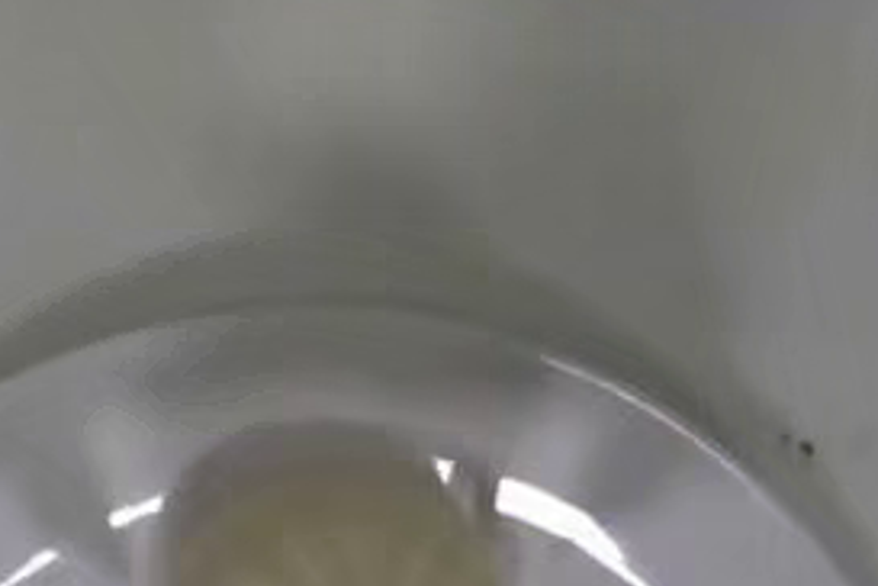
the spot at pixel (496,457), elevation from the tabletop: 19 millimetres
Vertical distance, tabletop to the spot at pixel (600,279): 0 millimetres
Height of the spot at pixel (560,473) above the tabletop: 19 millimetres
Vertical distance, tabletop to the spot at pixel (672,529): 18 millimetres
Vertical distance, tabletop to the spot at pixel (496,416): 23 millimetres
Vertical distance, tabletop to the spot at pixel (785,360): 0 millimetres
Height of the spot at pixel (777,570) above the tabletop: 21 millimetres
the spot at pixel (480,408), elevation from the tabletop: 23 millimetres
